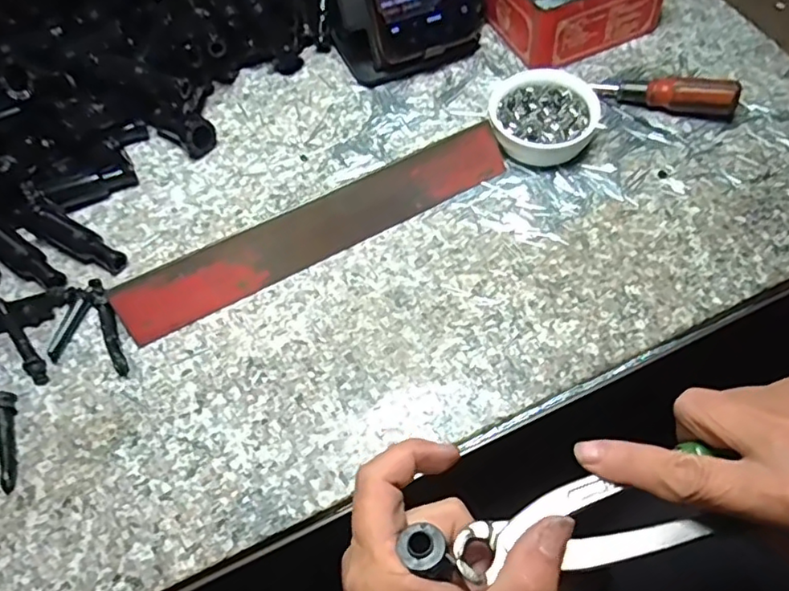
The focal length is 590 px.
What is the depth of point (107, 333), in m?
0.347
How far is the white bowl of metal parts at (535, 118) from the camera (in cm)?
40.8
